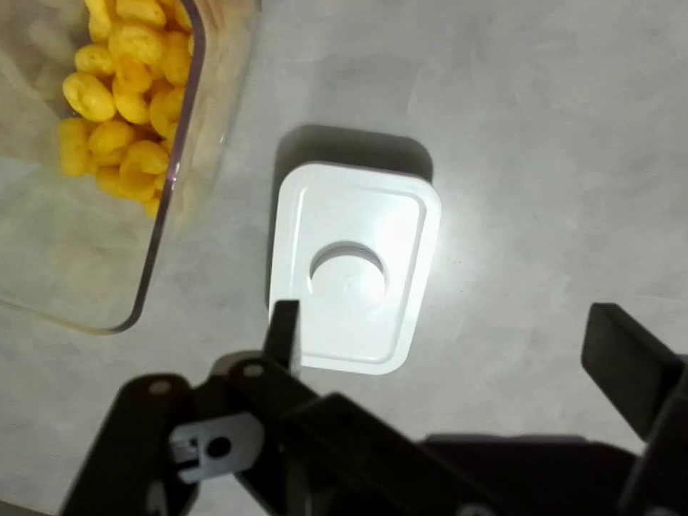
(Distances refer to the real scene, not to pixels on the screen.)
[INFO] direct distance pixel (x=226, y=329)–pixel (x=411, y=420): 18.2 cm
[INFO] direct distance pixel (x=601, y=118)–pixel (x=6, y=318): 47.3 cm
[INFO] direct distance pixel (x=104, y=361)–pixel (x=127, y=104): 24.7 cm
